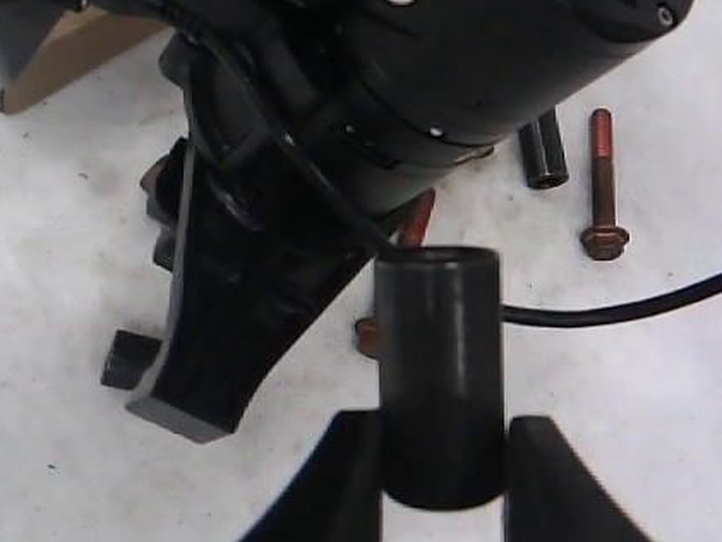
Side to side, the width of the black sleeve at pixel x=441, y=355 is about 1.7 centimetres.
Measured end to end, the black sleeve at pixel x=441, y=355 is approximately 3.5 centimetres.
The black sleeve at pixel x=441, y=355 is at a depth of 11.4 centimetres.
